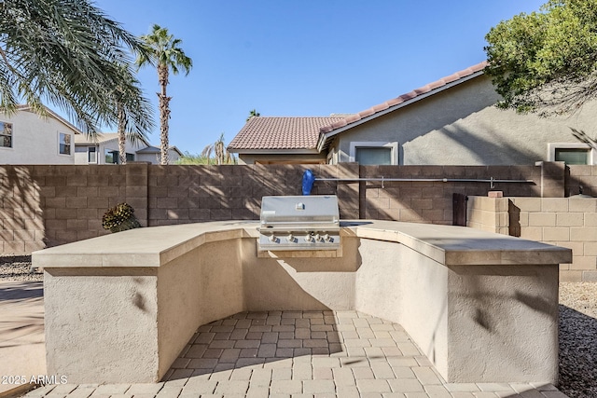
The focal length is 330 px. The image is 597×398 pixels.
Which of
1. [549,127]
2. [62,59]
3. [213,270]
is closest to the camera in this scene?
[213,270]

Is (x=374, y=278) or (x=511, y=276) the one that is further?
(x=374, y=278)

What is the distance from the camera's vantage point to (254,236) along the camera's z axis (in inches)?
156

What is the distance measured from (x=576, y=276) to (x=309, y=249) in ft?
17.0

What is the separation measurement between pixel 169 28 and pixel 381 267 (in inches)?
684

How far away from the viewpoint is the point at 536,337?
257 centimetres

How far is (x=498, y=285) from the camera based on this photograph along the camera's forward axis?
257 cm

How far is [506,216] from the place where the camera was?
5512 millimetres

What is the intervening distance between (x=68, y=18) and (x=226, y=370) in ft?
20.8

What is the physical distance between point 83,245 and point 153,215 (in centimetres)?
435

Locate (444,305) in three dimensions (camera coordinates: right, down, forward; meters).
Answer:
(1.14, 0.83, 2.60)

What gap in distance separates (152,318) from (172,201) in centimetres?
479

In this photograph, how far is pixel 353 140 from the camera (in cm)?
902

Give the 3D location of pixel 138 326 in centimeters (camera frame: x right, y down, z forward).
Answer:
(-124, 99, 259)

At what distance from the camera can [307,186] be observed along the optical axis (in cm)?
680

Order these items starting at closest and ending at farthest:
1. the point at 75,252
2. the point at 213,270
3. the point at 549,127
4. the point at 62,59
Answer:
the point at 75,252 < the point at 213,270 < the point at 62,59 < the point at 549,127

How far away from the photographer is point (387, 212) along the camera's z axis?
6992 mm

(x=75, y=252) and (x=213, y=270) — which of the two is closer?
(x=75, y=252)

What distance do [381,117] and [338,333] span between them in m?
6.74

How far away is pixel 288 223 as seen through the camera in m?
3.75

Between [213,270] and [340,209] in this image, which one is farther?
[340,209]

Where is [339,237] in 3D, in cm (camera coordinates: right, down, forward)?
(46, 43, 378)

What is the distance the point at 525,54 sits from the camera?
6.31 m
